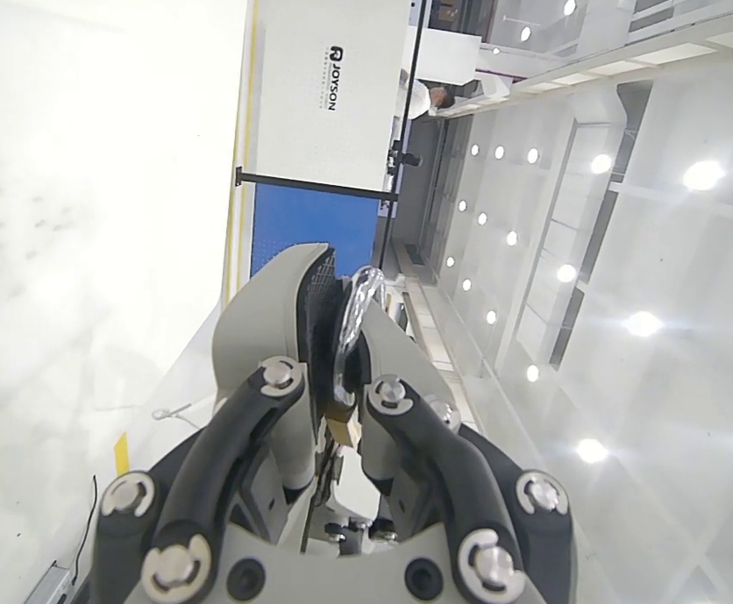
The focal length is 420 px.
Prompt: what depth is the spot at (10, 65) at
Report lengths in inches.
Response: Approx. 7.1 in.

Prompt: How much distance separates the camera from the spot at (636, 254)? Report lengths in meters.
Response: Approx. 7.245 m.

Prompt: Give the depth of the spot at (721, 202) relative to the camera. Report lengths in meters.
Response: Approx. 6.037 m.

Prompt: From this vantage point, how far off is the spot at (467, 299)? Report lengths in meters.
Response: Approx. 11.298 m.

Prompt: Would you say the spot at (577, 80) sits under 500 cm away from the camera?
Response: No.

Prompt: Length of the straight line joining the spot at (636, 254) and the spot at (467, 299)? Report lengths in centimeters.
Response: Approx. 455.4 cm.

